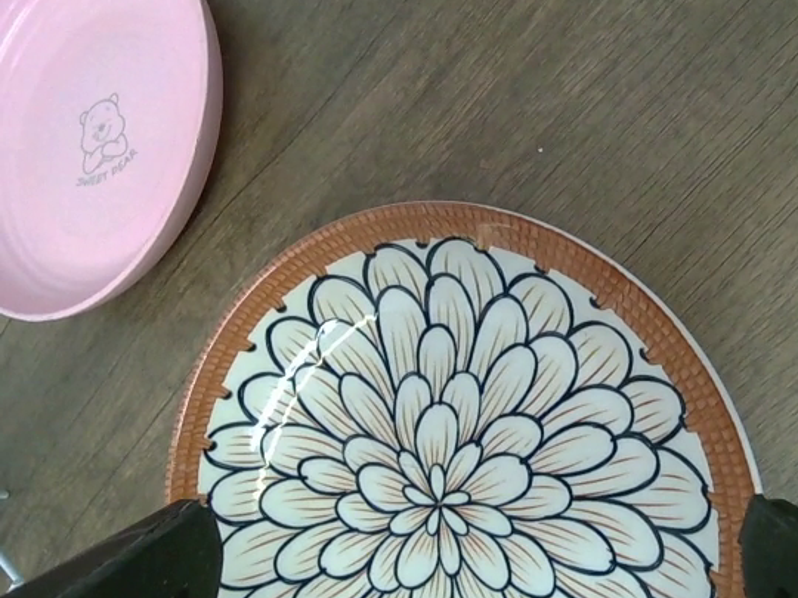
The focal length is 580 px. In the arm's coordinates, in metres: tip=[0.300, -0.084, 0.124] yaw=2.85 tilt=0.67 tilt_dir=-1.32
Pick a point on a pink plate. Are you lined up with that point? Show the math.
Pink plate: at (110, 55)
Where the gripper would land, going straight down: (591, 470)
Gap right in the image: about -0.246 m
Gap up in the image: about 0.200 m
Image right, in the arm's axes = (cos(yaw), sin(yaw)) = (cos(2.85), sin(2.85)) = (-0.958, 0.287)
Image up, in the arm's axes = (-sin(yaw), cos(yaw)) = (-0.287, -0.958)
Move = gap right * image right + gap up * image up = -0.246 * (-0.958, 0.287) + 0.200 * (-0.287, -0.958) = (0.178, -0.262) m
Goal = tip + move = (0.300, -0.084) + (0.178, -0.262) = (0.478, -0.346) m
Distance to move = sqrt(0.178^2 + (-0.262)^2) = 0.317 m
Lined up (within 0.02 m)? 0.317 >= 0.02, so no
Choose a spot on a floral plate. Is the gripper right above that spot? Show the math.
Floral plate: at (467, 459)
Where the gripper would land, going straight down: (591, 470)
Gap right in the image: about -0.045 m
Gap up in the image: about 0.001 m
Image right, in the arm's axes = (cos(yaw), sin(yaw)) = (cos(2.85), sin(2.85)) = (-0.958, 0.287)
Image up, in the arm's axes = (-sin(yaw), cos(yaw)) = (-0.287, -0.958)
Move = gap right * image right + gap up * image up = -0.045 * (-0.958, 0.287) + 0.001 * (-0.287, -0.958) = (0.043, -0.014) m
Goal = tip + move = (0.300, -0.084) + (0.043, -0.014) = (0.343, -0.098) m
Distance to move = sqrt(0.043^2 + (-0.014)^2) = 0.045 m
Lined up (within 0.02 m)? 0.045 >= 0.02, so no
